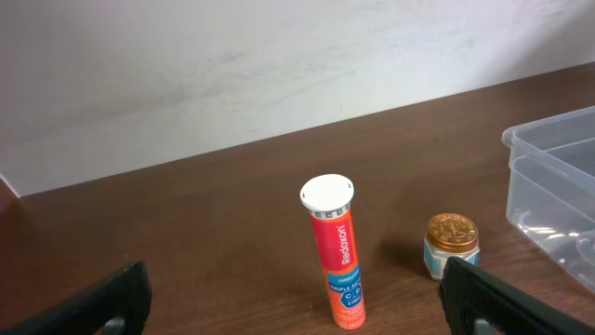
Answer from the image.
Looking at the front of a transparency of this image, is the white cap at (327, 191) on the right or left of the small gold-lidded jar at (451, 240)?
left

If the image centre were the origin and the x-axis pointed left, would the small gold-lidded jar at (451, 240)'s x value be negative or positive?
negative

